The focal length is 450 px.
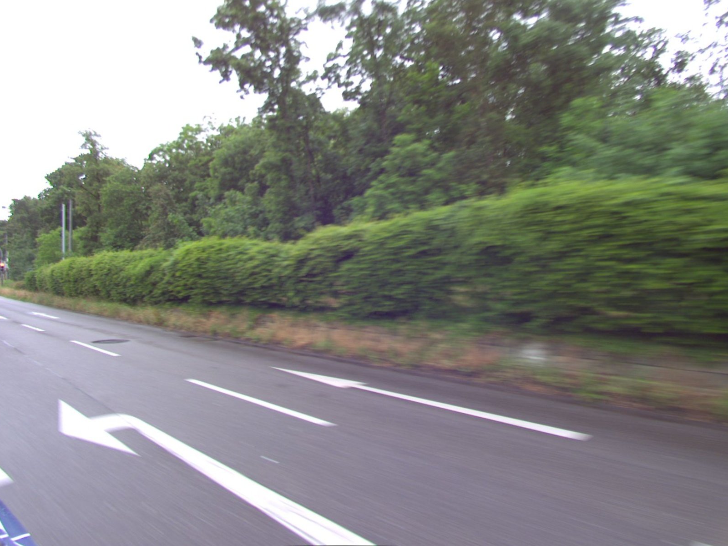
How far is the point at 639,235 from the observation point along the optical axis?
579 cm

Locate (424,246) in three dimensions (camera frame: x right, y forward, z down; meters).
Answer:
(1.06, 7.99, -0.45)

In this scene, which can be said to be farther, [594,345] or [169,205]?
[169,205]

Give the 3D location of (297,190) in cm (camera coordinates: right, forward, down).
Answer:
(-323, 2181, -387)

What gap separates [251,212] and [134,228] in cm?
1693

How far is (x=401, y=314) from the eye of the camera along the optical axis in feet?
28.5

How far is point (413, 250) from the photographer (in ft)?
26.2

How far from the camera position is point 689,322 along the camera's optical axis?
5538 mm

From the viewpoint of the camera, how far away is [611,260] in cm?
585

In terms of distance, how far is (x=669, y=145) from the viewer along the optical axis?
11.0 meters

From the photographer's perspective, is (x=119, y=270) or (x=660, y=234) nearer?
(x=660, y=234)

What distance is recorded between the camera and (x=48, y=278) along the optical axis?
26.5m

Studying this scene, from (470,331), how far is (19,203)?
3562 inches

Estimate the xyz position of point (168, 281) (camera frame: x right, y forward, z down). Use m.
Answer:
(-6.52, 14.85, 0.28)

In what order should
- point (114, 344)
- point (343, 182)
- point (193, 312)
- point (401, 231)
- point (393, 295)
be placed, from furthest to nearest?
point (343, 182) > point (193, 312) > point (114, 344) > point (393, 295) > point (401, 231)

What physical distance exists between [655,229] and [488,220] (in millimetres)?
2206

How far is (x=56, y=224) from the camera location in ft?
197

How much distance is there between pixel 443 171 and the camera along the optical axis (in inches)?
655

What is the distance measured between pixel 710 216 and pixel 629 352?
6.00ft

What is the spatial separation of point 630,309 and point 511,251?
6.01 ft

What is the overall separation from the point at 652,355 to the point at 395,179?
39.6 ft

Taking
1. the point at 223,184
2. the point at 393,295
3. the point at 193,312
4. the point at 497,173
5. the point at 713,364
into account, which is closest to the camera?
the point at 713,364
